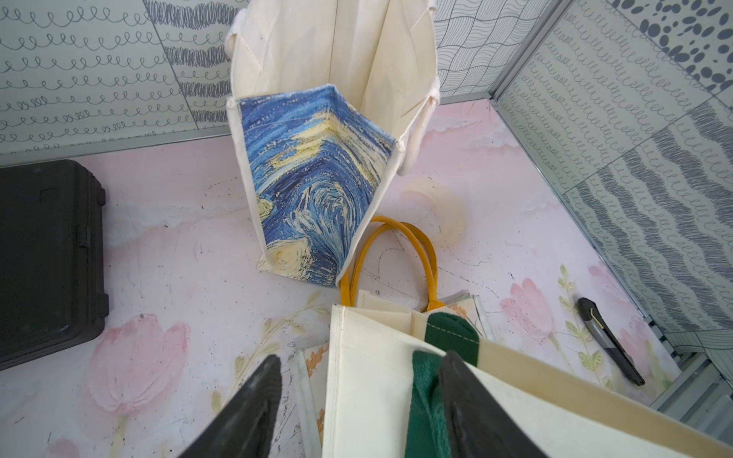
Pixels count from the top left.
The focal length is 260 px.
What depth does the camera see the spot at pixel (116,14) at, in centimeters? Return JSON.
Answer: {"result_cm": 32.8}
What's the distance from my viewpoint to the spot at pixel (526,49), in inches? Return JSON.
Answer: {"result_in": 26.4}
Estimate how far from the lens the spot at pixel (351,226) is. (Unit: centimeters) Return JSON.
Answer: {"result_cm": 28.9}
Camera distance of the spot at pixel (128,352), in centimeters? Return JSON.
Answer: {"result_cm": 33.2}
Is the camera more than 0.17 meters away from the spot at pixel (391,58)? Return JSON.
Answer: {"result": true}
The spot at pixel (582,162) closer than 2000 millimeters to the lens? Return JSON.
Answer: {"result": true}
